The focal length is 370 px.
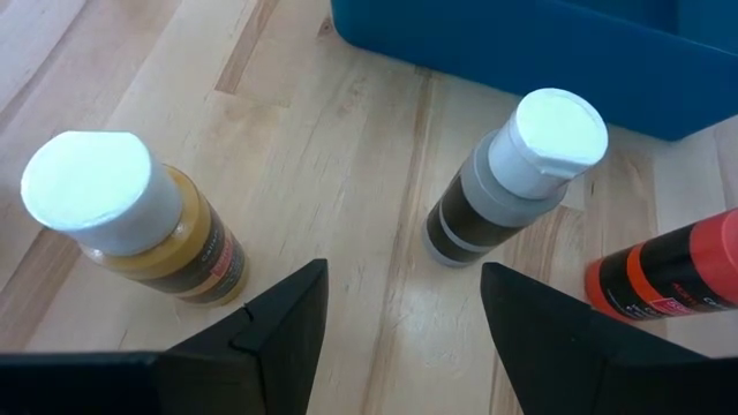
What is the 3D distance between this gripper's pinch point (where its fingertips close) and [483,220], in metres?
0.04

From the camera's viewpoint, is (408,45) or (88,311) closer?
(88,311)

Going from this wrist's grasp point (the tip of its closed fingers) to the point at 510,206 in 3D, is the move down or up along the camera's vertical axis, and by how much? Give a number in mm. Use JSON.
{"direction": "up", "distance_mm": 20}

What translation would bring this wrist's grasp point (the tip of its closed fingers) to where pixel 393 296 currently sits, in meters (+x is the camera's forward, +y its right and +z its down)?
(0.071, 0.000, 0.022)

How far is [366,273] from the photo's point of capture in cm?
18.3

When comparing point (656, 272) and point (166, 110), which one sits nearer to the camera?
point (656, 272)

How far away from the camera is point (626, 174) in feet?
0.72

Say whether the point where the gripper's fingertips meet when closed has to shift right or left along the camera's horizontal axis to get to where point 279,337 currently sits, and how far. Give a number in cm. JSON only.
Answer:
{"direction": "left", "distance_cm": 2.7}

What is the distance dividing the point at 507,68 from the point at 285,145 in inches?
5.29

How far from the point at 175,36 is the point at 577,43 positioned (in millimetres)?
225

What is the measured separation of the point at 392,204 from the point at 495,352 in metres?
0.09

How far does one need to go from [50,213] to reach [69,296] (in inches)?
4.49

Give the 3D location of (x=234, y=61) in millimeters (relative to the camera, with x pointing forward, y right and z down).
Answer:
(221, -82, -89)

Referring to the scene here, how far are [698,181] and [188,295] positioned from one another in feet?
0.93

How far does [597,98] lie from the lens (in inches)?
8.50

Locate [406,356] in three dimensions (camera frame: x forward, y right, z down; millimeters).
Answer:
(171, 16, 67)

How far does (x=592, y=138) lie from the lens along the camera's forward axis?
0.10 meters

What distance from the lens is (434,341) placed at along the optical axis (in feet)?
0.57

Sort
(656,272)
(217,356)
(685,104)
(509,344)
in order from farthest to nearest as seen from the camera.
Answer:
(685,104) → (656,272) → (509,344) → (217,356)

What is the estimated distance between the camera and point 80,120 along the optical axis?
0.20 m

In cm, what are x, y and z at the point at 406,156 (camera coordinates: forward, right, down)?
(20.9, 1.9, -3.1)

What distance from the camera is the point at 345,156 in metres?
0.20

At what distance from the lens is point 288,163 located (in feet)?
0.66

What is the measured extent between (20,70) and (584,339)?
11.26 inches

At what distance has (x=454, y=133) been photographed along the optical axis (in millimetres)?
219

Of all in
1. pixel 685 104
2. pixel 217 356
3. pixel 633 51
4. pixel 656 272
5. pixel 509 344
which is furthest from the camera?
pixel 685 104
